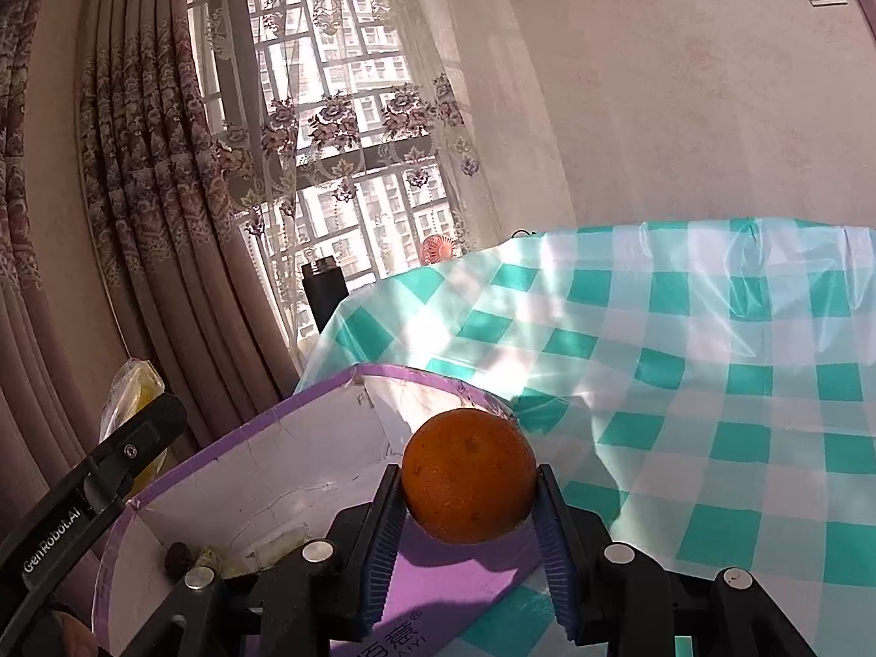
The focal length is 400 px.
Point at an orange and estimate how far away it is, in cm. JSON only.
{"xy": [467, 470], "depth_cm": 10.6}
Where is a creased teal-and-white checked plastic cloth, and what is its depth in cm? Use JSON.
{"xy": [765, 396], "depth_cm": 34.8}
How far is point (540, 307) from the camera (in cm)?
54.0
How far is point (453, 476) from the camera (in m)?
0.105
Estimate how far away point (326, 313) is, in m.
0.590
